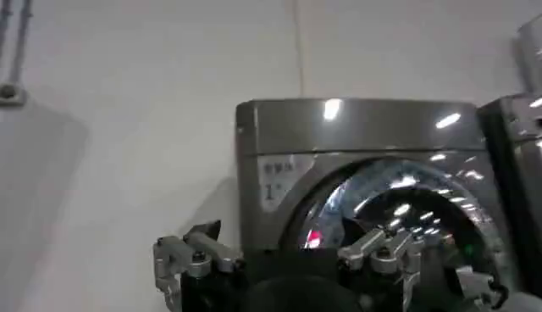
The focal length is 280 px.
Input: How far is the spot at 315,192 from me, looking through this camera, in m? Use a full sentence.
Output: The spot at 315,192 has a depth from the camera of 0.608 m.
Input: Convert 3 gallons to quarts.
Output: 3 gallons is equal to 12 quarts.
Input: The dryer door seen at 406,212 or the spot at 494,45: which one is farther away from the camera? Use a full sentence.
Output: In this photo, of the dryer door seen at 406,212 and the spot at 494,45, the more distant one is the spot at 494,45.
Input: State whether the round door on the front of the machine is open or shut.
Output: Shut
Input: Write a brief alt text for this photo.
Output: Robot gripper facing a grey front-loading laundry machine
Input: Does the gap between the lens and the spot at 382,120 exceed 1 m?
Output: No.
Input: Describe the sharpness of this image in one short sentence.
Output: The image is somewhat soft and blurry, with little fine detail.
